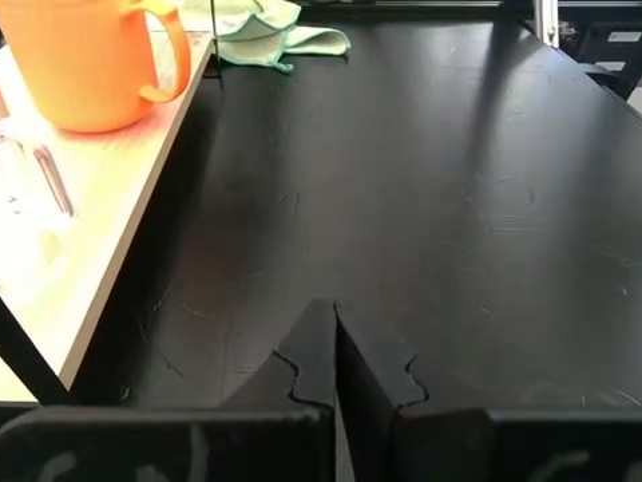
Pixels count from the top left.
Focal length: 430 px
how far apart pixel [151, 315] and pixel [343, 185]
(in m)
0.163
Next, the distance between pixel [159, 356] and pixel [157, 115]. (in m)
0.175
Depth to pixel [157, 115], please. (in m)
0.300
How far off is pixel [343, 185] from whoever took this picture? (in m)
0.321
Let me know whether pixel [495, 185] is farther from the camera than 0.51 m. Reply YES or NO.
NO
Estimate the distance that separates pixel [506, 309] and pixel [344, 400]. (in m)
0.183
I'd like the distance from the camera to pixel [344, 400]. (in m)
0.089
